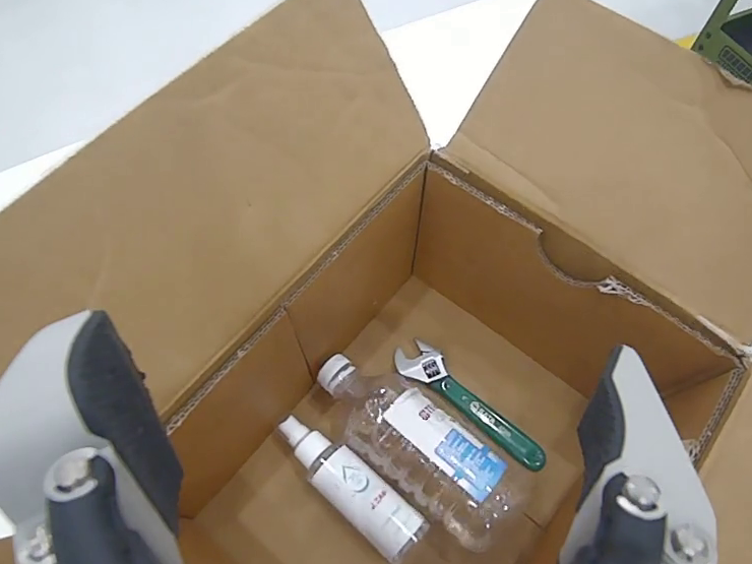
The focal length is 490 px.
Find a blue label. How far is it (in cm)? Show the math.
Position in the image: (479, 468)
Opposite edges: (443, 440), (495, 485)
Size in the image = sqrt((495 - 443)^2 + (485 - 440)^2) = 69 px
Real size ≈ 4.5 cm
Distance = focal length * real size / size in the image = 490 * 4.5 / 69 = 32.0 cm
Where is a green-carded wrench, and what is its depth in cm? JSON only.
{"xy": [424, 368], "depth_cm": 36.1}
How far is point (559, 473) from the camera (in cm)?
35.0
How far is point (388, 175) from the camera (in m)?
0.29
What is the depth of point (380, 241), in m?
0.32
